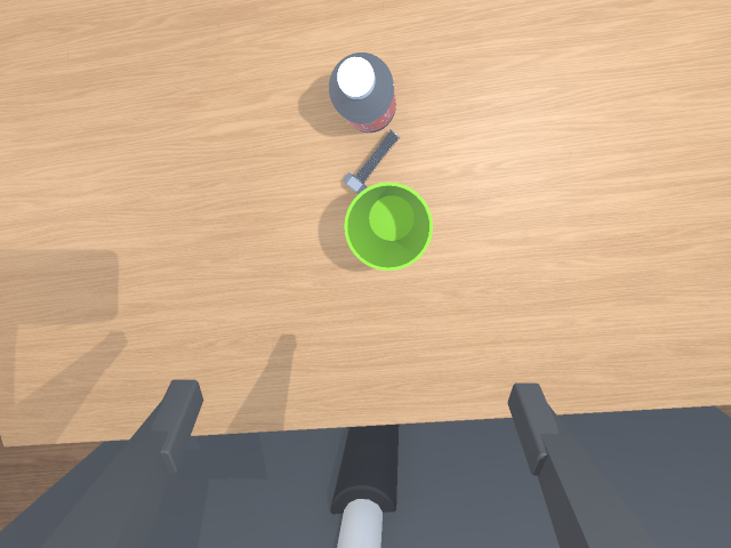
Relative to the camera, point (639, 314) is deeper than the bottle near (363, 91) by 15 cm.
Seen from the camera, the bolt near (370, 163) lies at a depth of 48 cm.
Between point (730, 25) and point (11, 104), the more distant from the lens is point (11, 104).
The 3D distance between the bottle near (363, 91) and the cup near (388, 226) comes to 18 cm.
